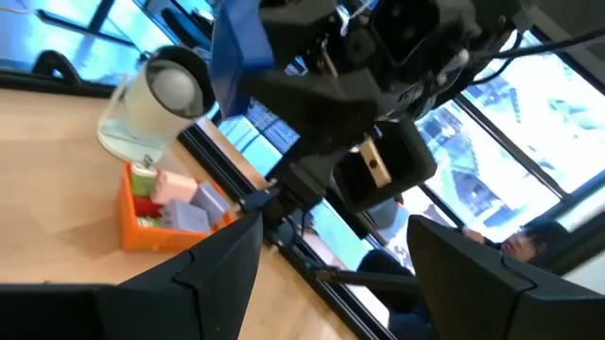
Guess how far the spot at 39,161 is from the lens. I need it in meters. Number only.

0.38

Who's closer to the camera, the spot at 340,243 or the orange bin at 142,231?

orange bin at 142,231

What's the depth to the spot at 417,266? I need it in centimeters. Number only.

10

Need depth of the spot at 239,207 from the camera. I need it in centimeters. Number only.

60

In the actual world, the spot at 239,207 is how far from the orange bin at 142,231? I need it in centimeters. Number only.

26

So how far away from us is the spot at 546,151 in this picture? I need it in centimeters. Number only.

283

